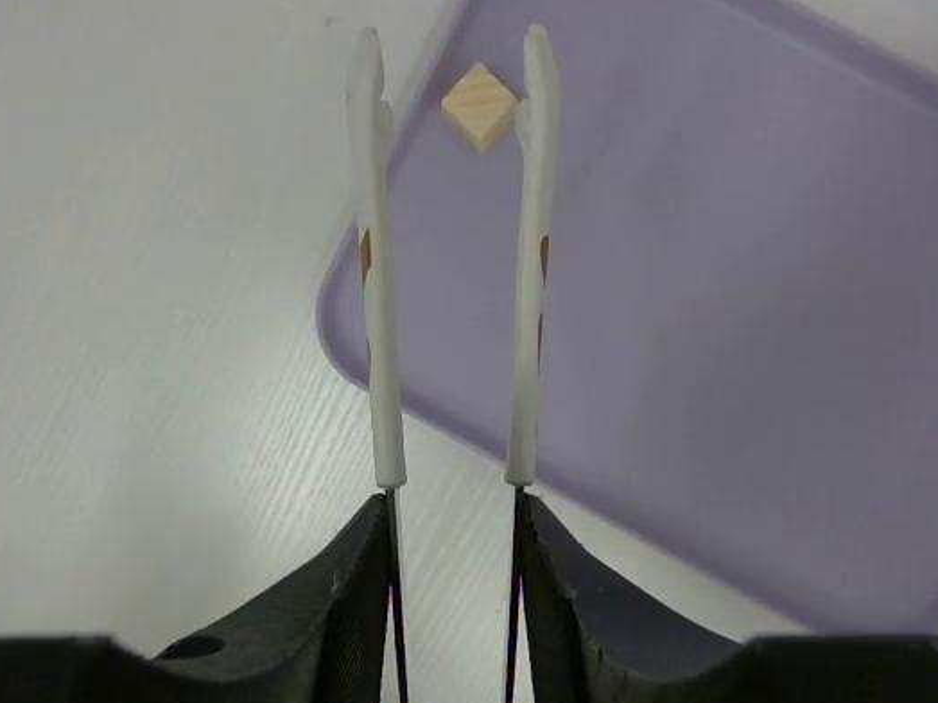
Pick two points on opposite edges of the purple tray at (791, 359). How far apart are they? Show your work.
Real size ≈ 21.9 cm
Opposite edges: (610, 518), (856, 40)
Apparent size = √((856 − 610)² + (518 − 40)²) = 538 px
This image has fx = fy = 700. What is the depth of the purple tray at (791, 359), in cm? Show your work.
Depth = focal length × real size ÷ apparent size = 700 × 21.9 ÷ 538 = 28.5 cm
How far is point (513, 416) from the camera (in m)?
0.308
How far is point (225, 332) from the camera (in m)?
0.320
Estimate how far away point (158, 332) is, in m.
0.323
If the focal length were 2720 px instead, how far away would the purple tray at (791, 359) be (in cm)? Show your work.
Depth = focal length × real size ÷ apparent size = 2720 × 21.9 ÷ 538 = 110.7 cm
